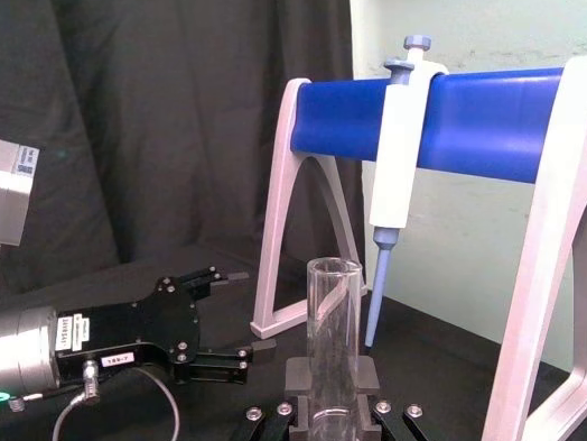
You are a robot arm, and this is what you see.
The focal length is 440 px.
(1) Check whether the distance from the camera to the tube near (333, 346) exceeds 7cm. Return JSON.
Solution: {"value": true}
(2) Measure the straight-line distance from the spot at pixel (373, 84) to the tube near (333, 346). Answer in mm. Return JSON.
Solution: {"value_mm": 283}
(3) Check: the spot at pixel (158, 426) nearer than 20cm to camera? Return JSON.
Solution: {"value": false}
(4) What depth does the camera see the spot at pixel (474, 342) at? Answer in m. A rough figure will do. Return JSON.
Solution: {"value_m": 0.46}
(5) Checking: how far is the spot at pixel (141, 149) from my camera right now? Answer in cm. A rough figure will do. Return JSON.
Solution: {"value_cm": 72}
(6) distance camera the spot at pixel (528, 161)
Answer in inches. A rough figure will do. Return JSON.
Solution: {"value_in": 11}
